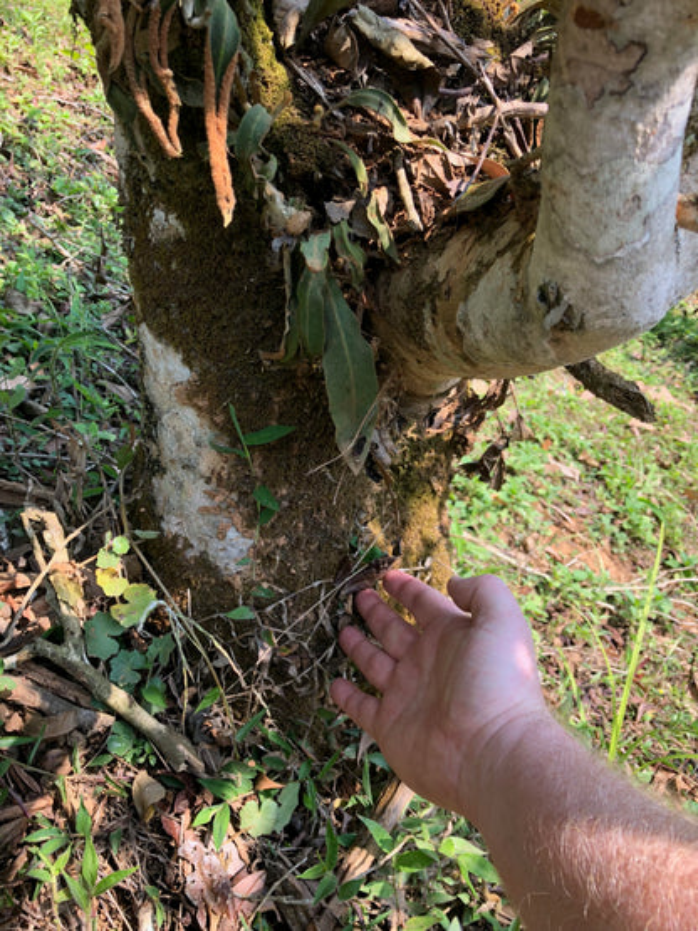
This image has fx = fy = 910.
the large leaf on trunk located at (349, 378)–the surface at (584, 103) distance	284 mm
extra camera distance the surface at (462, 688) compared to the surface at (584, 103)	234 mm
the surface at (437, 760) depth value	727 mm
measured depth of the large leaf on trunk located at (349, 378)	712 mm
